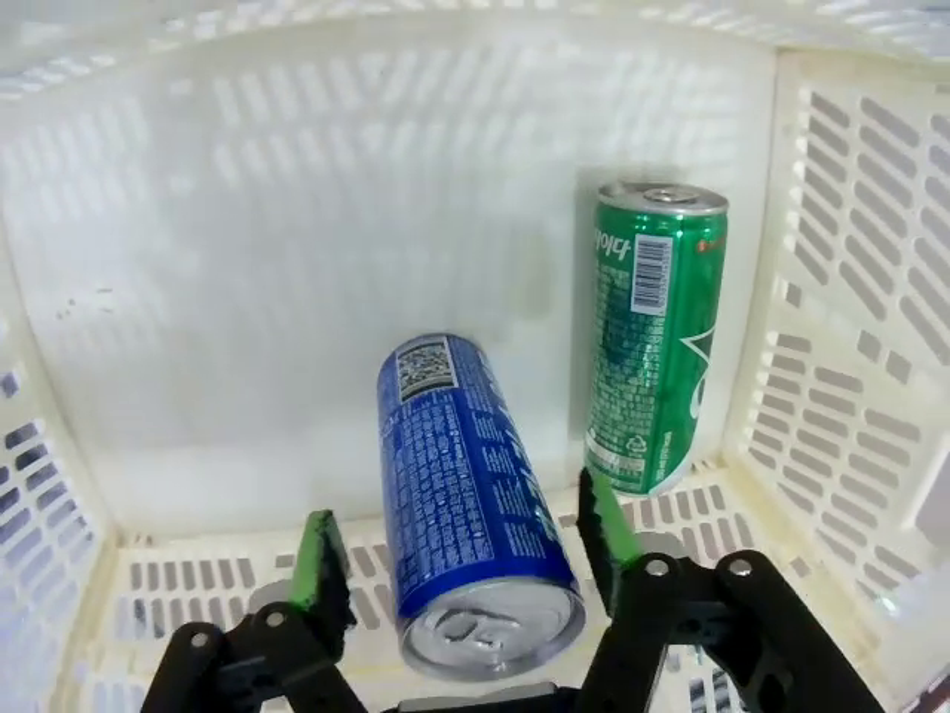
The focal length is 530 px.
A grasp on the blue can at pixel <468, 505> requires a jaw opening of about 4.8 centimeters.
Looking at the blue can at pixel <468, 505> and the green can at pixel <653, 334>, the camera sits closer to the blue can.
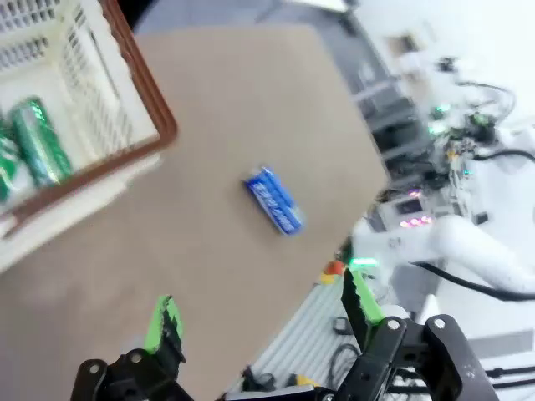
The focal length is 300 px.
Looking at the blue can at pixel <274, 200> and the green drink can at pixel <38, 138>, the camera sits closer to the green drink can.
